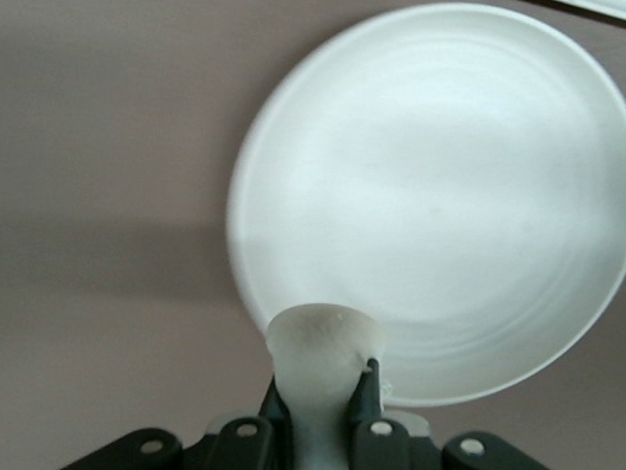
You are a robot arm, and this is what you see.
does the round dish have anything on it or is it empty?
it looks empty.

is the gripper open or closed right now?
it's closed around a pale, rounded object.

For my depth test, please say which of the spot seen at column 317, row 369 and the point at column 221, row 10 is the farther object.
point at column 221, row 10

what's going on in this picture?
a black gripper is holding a pale object with a rounded end over a round white plate on a plain greyish-brown surface.

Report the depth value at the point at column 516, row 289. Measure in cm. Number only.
27.5

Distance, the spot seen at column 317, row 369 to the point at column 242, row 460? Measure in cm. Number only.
3.3

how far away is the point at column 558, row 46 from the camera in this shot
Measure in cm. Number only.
22.4

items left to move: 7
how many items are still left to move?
there are 7 items left to move.

